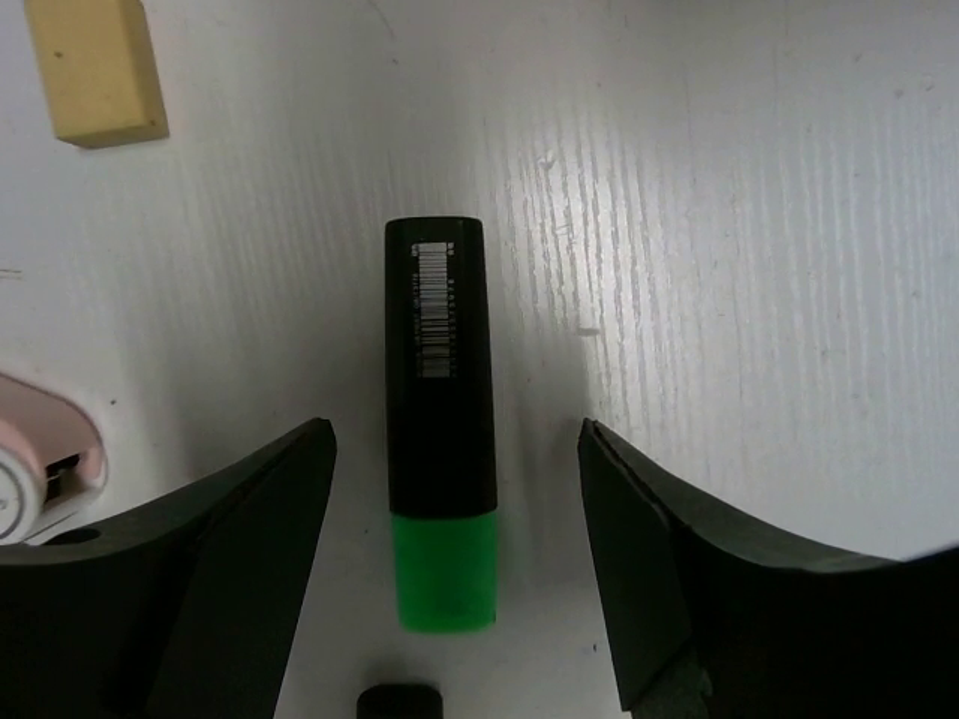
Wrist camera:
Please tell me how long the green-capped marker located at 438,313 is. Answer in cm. 10.3 cm
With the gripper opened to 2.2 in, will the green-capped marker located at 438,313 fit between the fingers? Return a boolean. true
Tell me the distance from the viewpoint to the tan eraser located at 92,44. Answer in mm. 132 mm
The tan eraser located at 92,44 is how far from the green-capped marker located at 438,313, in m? 0.100 m
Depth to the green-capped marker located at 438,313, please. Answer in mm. 140 mm
